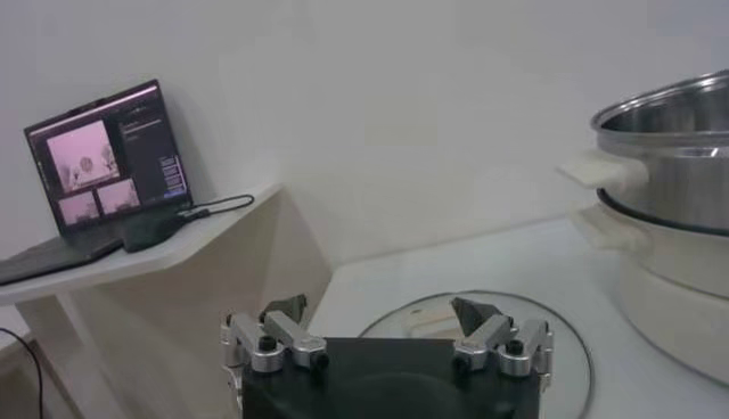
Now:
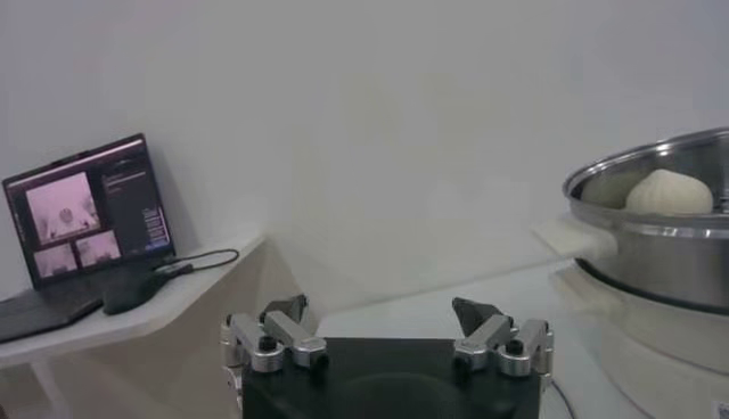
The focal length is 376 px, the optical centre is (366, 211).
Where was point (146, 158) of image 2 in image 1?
[161, 106]
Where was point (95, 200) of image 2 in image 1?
[113, 149]
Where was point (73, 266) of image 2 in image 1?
[95, 214]
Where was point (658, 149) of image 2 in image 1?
[703, 84]
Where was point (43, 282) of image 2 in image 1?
[68, 229]
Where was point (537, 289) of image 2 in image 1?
[555, 240]
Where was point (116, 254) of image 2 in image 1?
[136, 202]
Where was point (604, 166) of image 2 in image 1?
[638, 103]
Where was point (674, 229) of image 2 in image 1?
[714, 149]
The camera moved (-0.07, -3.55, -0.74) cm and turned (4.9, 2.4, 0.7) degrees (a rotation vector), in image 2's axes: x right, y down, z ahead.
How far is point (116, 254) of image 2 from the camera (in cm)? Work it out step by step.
In image 1: (136, 202)
Lens distortion: small
Corrected for the turn = (136, 202) rotated by (-4.9, -2.4, -0.7) degrees = (113, 237)
Shift in y = 237 - 254 = -17 px
Pixels from centre = 237 - 211 = 26 px
Depth = (focal length · move down - pixels from centre · move ahead) / shift = (376 · (-3.55) - 26 · (-0.74)) / (-17) = (-1334.8 - (-19.24)) / (-17) = -1315.56 / (-17) = 77.4 cm
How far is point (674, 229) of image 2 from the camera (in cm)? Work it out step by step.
In image 1: (714, 149)
Lens distortion: small
Corrected for the turn = (714, 149) rotated by (-4.9, -2.4, -0.7) degrees = (682, 179)
Shift in y = 179 - 229 = -50 px
Pixels from centre = 179 - 211 = -32 px
Depth = (focal length · move down - pixels from centre · move ahead) / shift = (376 · (-3.55) - (-32) · (-0.74)) / (-50) = (-1334.8 - 23.68) / (-50) = -1358.48 / (-50) = 27.2 cm
